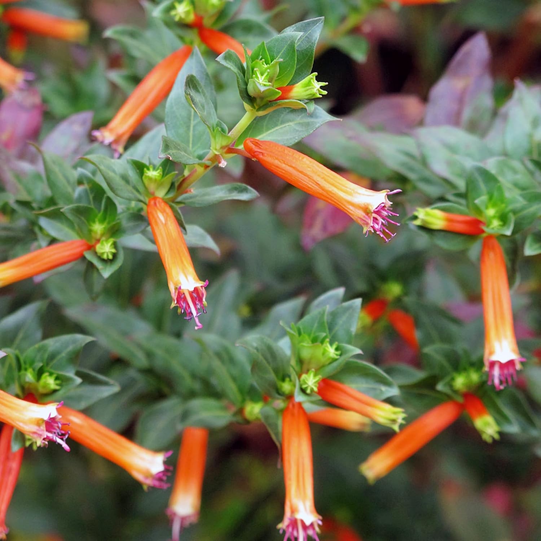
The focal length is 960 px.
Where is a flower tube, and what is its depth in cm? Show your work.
Location: (326, 185)
Opposite edges: (245, 139), (397, 224)
Apparent span = √((397 - 245)² + (224 - 139)²) = 174 px
Real span ≈ 2.7 cm
Depth = focal length × real span / apparent span = 960 × 2.7 / 174 = 14.9 cm
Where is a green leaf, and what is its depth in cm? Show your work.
Location: (185, 113)
Opposite edges: (190, 152), (194, 48)
Apparent span = √((194 - 190)² + (152 - 48)²) = 104 px
Real span ≈ 1.7 cm
Depth = focal length × real span / apparent span = 960 × 1.7 / 104 = 15.7 cm
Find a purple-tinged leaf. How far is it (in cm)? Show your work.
Location: (465, 89)
Opposite edges: (452, 125), (483, 33)
Apparent span = √((483 - 452)² + (125 - 33)²) = 97 px
Real span ≈ 2.0 cm
Depth = focal length × real span / apparent span = 960 × 2.0 / 97 = 19.8 cm
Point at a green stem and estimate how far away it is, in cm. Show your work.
Location: (213, 155)
Opposite edges: (172, 199), (254, 111)
Apparent span = √((254 - 172)² + (199 - 111)²) = 120 px
Real span ≈ 1.9 cm
Depth = focal length × real span / apparent span = 960 × 1.9 / 120 = 15.2 cm
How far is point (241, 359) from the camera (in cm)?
18.0
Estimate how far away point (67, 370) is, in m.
0.16
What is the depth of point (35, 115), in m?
0.20
